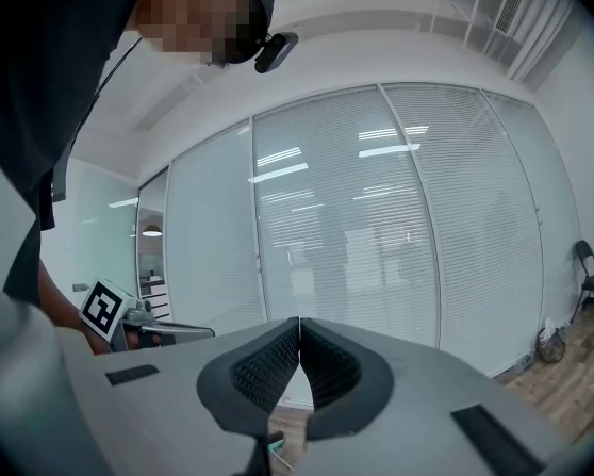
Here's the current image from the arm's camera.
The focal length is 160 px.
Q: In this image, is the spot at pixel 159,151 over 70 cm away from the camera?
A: yes
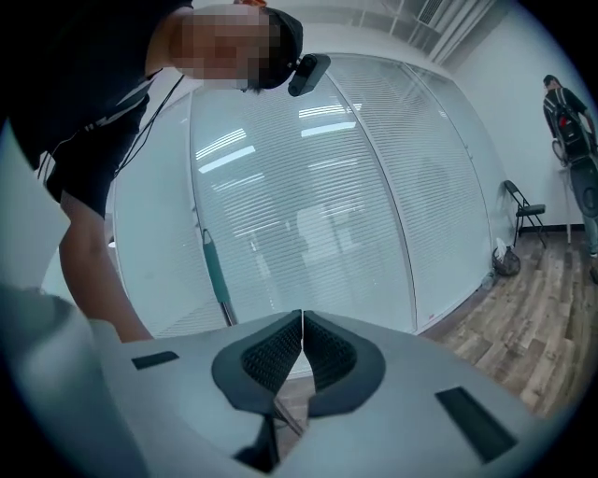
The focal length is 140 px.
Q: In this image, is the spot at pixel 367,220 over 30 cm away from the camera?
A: yes
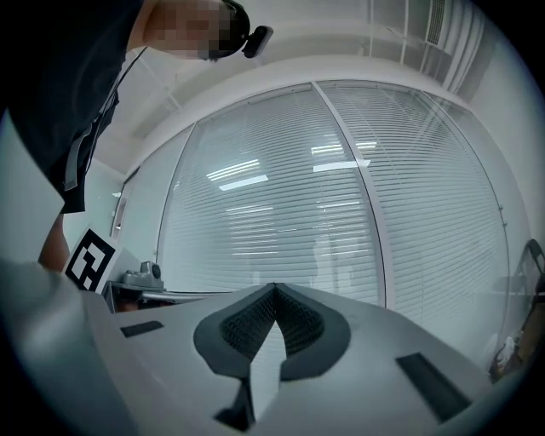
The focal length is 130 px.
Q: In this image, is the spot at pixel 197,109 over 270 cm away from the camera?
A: no
